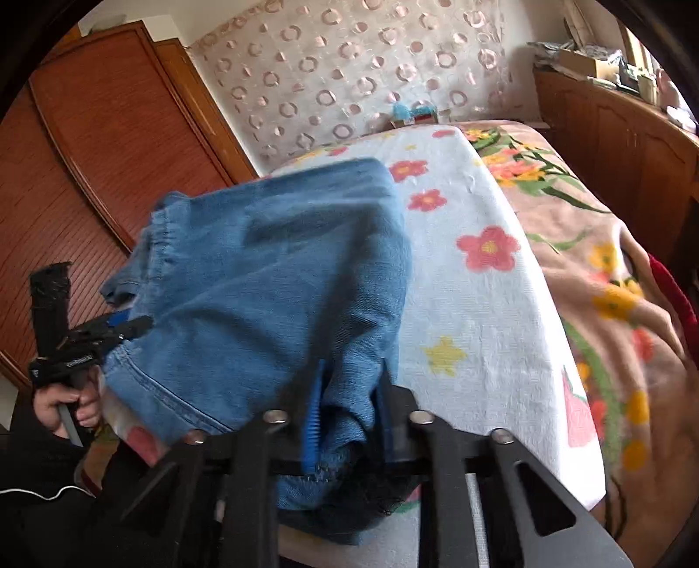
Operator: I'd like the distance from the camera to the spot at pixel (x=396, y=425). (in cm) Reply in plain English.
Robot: Along the camera's viewing axis, the spot at pixel (x=396, y=425) is 7.5 cm out.
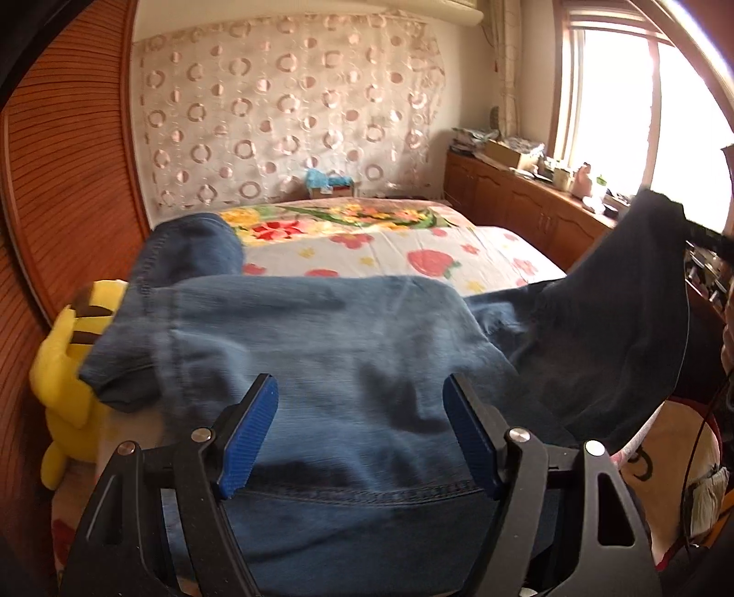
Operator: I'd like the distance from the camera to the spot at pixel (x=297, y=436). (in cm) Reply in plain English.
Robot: Along the camera's viewing axis, the spot at pixel (x=297, y=436) is 17.2 cm out.
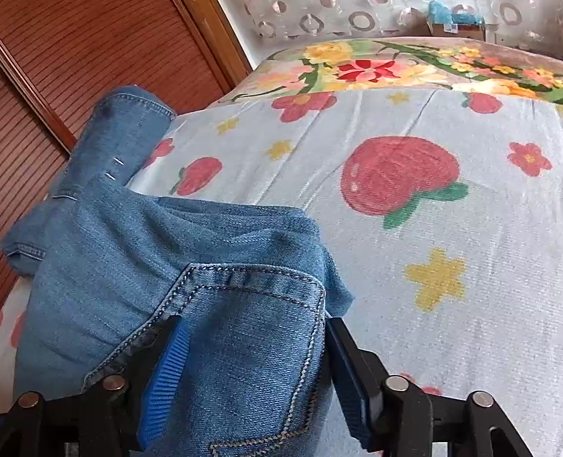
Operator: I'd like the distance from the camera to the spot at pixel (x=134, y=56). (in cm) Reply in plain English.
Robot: Along the camera's viewing axis, the spot at pixel (x=134, y=56) is 82.4 cm out.
